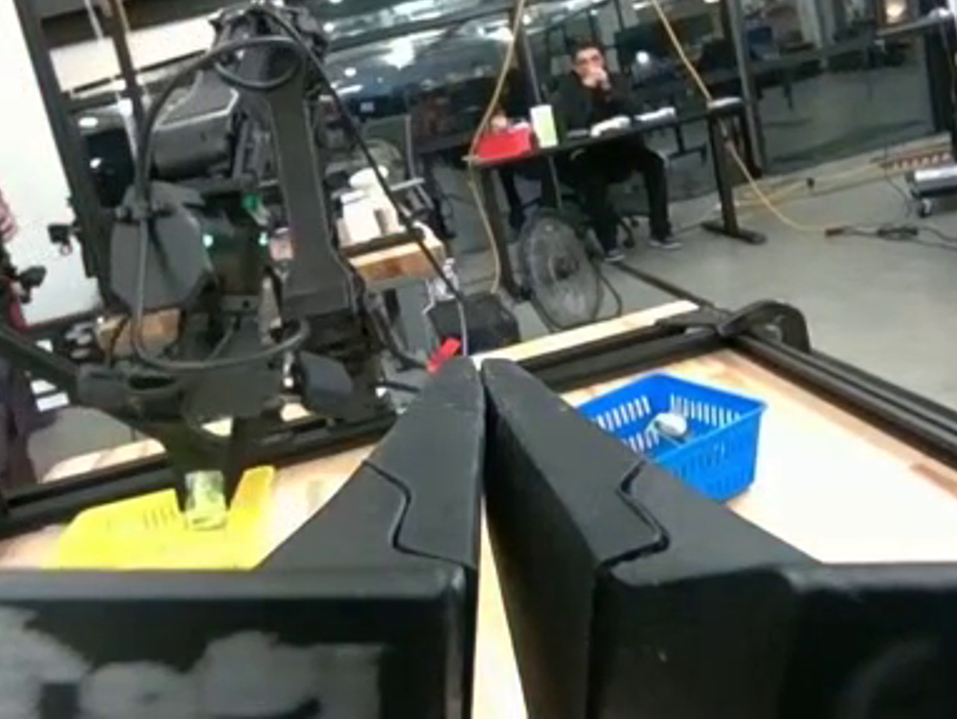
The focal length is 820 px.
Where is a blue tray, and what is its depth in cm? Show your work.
Location: (707, 459)
Edges: (582, 406), (756, 455)
Size in the image = √((756 - 582)² + (455 - 406)²) = 181 px
Actual size ≈ 12.4 cm
Distance from the camera = focal length × actual size / size in the image = 820 × 12.4 / 181 = 56.2 cm
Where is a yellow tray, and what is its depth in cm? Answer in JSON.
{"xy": [129, 534], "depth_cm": 61.3}
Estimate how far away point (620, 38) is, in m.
4.36
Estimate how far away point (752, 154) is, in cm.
449.4
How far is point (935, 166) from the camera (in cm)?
433.3
